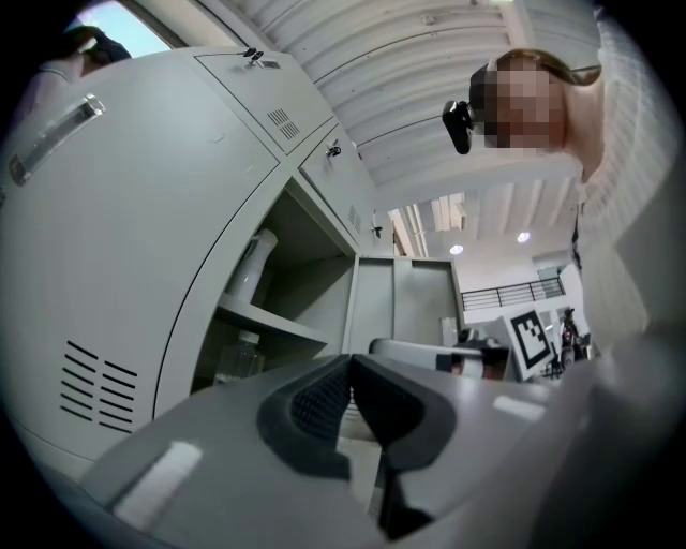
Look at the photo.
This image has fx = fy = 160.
i need the depth for the spot at pixel (398,243)
Give it in feet. Number only. Answer: 17.6
In this picture, how far from the camera is the spot at pixel (408,250)? Give it in feet. Number only. Answer: 18.2
Tell me how far into the scene the spot at pixel (387,178) sits, measured from the camera. Give it in feet. Number only. Answer: 5.5
Tell me the distance from the viewpoint to the spot at pixel (234,212). Give it in feet. Number only. Answer: 0.5
Given 2.8 feet, is the spot at pixel (336,254) nearer the camera than that? Answer: Yes.
How far back is the spot at pixel (485,298) relative to the spot at pixel (277,296), as seen by the camera? Give it in feet. Number only. Answer: 13.6
